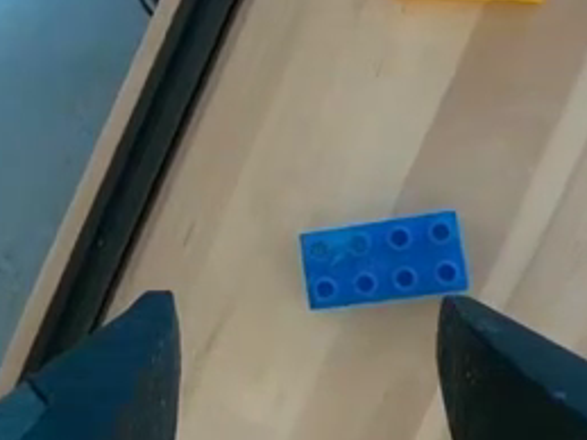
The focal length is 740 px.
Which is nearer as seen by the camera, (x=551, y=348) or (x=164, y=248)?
(x=551, y=348)

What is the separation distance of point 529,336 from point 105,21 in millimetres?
1218

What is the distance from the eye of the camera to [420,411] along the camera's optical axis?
1.030 ft

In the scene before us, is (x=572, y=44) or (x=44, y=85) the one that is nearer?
(x=572, y=44)

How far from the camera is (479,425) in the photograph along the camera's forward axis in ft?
0.304

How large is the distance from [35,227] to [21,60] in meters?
0.291

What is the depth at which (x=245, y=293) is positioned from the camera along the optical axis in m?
0.326

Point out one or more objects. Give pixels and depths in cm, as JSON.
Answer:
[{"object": "blue block", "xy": [386, 259], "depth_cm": 30.1}]

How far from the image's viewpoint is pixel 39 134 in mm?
1213

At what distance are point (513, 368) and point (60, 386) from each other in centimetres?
4.9

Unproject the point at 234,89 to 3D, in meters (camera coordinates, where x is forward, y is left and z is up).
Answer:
(0.331, 0.027, 0.059)

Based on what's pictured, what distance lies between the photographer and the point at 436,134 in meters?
0.318

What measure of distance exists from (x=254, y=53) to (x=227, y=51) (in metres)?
0.013

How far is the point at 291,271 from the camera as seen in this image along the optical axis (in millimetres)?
324

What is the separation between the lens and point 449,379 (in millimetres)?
103

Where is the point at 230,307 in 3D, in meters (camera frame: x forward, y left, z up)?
(0.327, 0.029, -0.039)

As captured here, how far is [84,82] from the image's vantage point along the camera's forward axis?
3.954ft

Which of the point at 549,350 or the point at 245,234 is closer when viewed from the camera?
the point at 549,350
